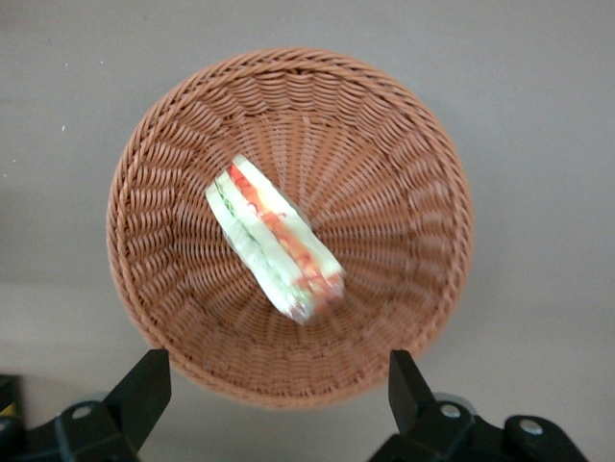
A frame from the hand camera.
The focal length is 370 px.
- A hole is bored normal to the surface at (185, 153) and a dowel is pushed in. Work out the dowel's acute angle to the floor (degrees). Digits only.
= 30
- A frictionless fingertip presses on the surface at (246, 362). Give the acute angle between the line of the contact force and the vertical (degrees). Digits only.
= 61
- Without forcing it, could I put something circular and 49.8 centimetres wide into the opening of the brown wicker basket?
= No
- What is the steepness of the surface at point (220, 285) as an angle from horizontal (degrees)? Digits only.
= 8
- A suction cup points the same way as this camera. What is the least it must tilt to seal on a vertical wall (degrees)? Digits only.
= 81
